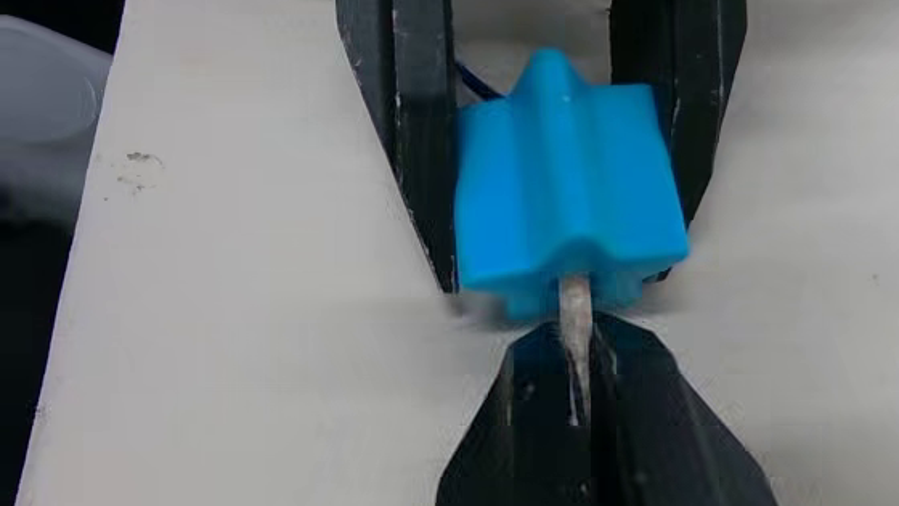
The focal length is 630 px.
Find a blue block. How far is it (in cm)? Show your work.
Position in the image: (565, 185)
Edge pixels: (456, 194), (670, 167)
Size in pixels = sqrt((670 - 456)**2 + (194 - 167)**2) = 216 px
Actual size ~ 3.1 cm
Distance = focal length * actual size / size in pixels = 630 * 3.1 / 216 = 9.0 cm
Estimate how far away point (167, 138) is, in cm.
11.3
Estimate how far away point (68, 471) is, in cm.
9.1
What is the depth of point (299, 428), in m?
0.09
